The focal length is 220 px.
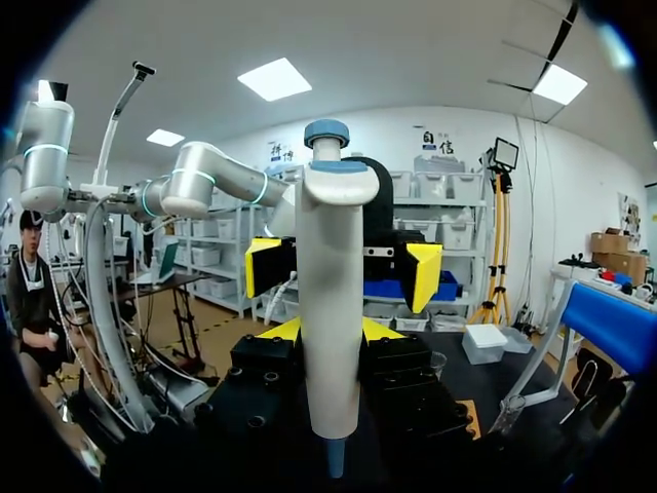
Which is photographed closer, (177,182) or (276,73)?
(177,182)

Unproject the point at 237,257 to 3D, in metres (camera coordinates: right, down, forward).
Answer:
(-1.097, 0.195, 2.323)

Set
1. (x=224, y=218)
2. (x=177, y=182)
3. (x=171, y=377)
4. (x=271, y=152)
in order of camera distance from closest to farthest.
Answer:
(x=177, y=182)
(x=171, y=377)
(x=271, y=152)
(x=224, y=218)

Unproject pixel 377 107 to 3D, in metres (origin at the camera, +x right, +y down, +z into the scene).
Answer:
(0.545, -1.638, 2.274)

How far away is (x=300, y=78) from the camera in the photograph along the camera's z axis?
1712 mm

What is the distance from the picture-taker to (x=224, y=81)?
162.4 cm

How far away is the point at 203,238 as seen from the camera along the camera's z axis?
258.7 centimetres

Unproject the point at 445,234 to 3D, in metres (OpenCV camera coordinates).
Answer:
(0.898, -0.045, 1.576)

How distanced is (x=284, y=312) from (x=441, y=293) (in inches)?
63.88

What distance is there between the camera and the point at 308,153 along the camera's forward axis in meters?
2.599

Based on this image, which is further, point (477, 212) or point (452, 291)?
point (477, 212)

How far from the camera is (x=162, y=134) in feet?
7.786

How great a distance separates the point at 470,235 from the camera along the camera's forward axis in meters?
1.496

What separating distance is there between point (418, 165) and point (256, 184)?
205.4cm

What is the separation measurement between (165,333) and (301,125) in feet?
9.972

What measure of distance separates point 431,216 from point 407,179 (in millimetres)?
546

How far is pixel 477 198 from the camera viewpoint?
1510 mm

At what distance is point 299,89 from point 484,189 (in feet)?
6.816

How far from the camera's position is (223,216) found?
3066 millimetres

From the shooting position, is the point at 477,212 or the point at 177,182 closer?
the point at 177,182

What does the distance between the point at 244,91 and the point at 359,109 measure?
4.652ft

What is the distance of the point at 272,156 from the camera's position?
278.7 cm

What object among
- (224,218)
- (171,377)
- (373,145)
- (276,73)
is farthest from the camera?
(224,218)
